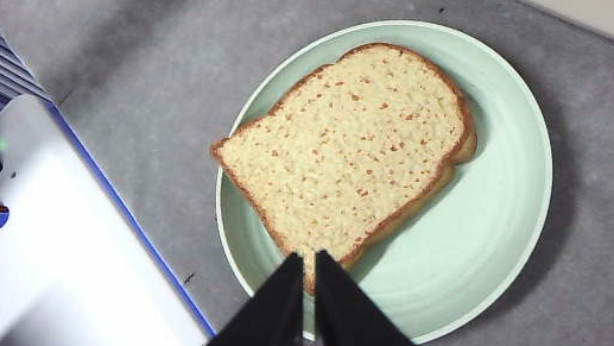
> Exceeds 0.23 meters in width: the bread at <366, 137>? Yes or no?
no
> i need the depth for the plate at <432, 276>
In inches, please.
11.7 inches
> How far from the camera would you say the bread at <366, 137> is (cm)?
31.7 centimeters
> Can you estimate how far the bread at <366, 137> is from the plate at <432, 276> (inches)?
3.4 inches
